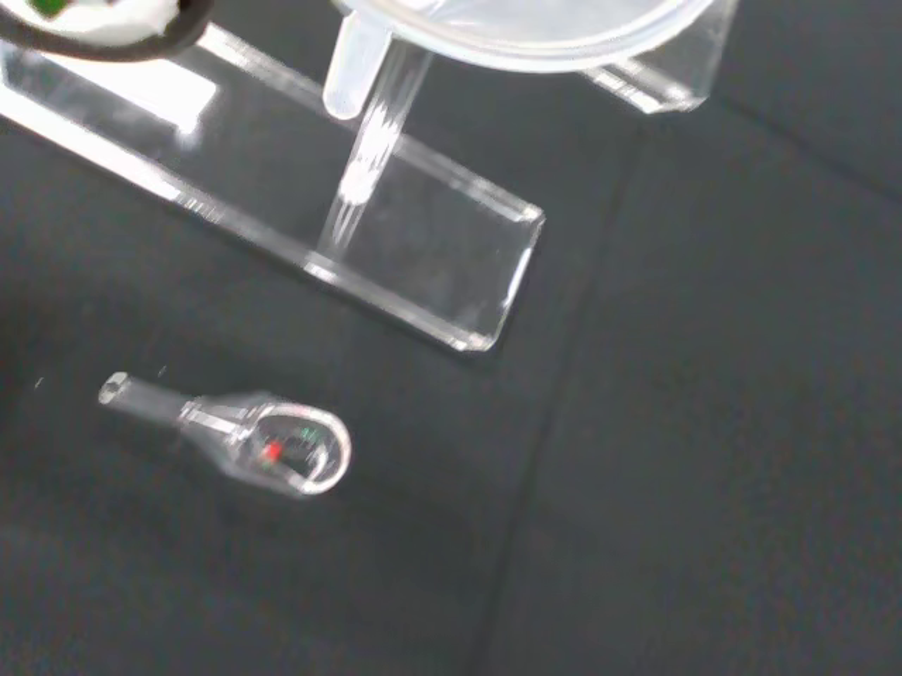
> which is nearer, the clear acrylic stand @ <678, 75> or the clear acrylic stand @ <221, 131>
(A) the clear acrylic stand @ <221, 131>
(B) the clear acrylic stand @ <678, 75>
(B) the clear acrylic stand @ <678, 75>
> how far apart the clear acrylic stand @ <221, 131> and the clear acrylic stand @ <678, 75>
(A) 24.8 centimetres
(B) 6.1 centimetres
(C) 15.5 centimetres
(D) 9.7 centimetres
(A) 24.8 centimetres
